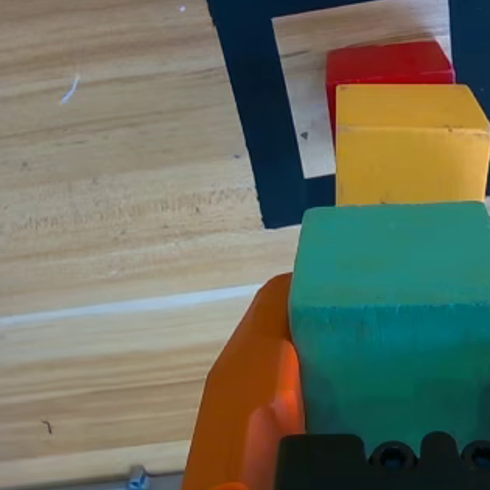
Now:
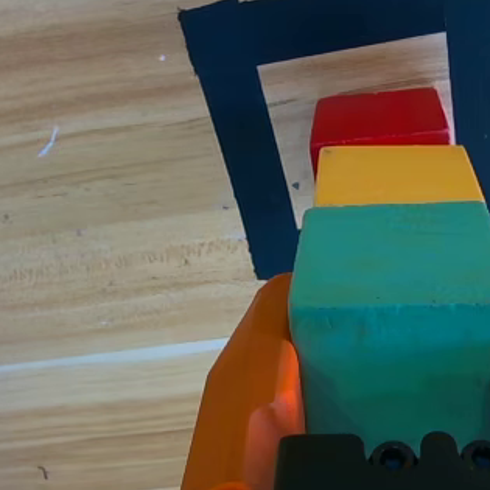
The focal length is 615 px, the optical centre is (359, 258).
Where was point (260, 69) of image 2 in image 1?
[274, 21]
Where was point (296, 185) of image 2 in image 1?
[304, 135]
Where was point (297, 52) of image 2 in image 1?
[310, 5]
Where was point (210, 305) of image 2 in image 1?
[219, 254]
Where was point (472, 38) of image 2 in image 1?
out of view
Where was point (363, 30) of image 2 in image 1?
out of view
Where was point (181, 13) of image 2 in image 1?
out of view
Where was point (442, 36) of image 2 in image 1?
out of view
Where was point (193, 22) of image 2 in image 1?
out of view
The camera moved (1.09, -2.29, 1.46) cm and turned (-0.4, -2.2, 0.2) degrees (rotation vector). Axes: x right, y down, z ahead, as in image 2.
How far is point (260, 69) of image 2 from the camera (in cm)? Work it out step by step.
In image 1: (274, 21)
Lens distortion: small
Without the rotation = (274, 21) rotated by (0.4, 2.2, -0.2) degrees = (297, 17)
Parallax in y = 17 - 69 = -52 px
Pixels from centre = 17 - 258 = -241 px
Depth = (focal length · move down - pixels from centre · move ahead) / parallax = (615 · (-2.29) - (-241) · 1.46) / (-52) = (-1408.35 - (-351.86)) / (-52) = -1056.49 / (-52) = 20.3 cm
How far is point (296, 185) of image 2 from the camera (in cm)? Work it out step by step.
In image 1: (304, 135)
Lens distortion: small
Without the rotation = (304, 135) rotated by (0.4, 2.2, -0.2) degrees = (327, 131)
Parallax in y = 131 - 185 = -54 px
Pixels from centre = 131 - 258 = -127 px
Depth = (focal length · move down - pixels from centre · move ahead) / parallax = (615 · (-2.29) - (-127) · 1.46) / (-54) = (-1408.35 - (-185.42)) / (-54) = -1222.93 / (-54) = 22.6 cm
